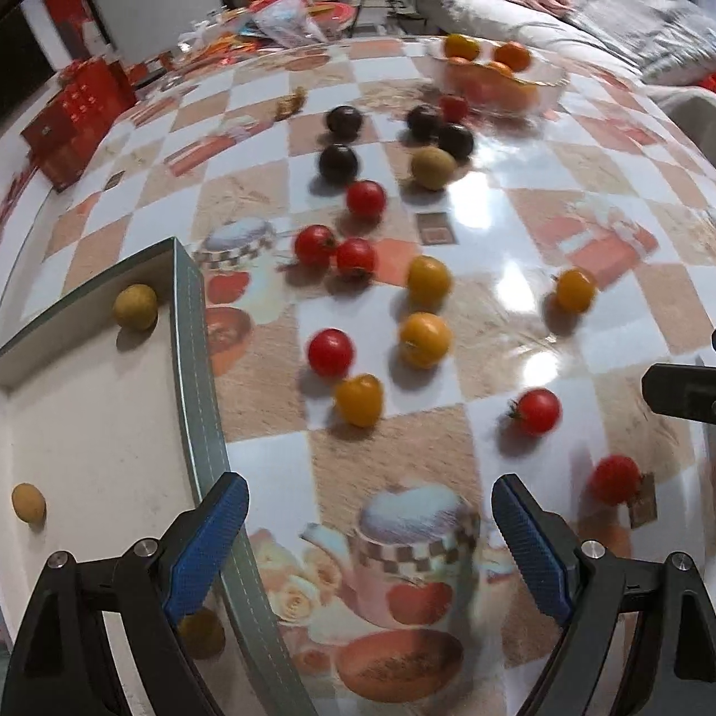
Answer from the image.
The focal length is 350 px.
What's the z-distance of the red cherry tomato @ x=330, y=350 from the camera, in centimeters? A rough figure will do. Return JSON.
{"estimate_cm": 14}
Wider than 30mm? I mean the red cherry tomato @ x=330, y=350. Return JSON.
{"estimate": false}
